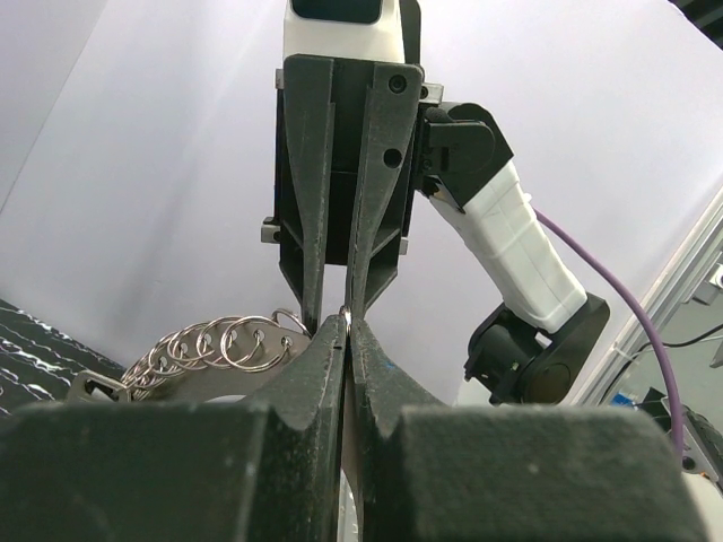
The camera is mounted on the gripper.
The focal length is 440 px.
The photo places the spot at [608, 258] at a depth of 73.5 centimetres.
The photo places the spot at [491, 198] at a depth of 34.2 centimetres.
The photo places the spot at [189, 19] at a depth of 69.7 centimetres.
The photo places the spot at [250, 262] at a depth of 74.8 centimetres.
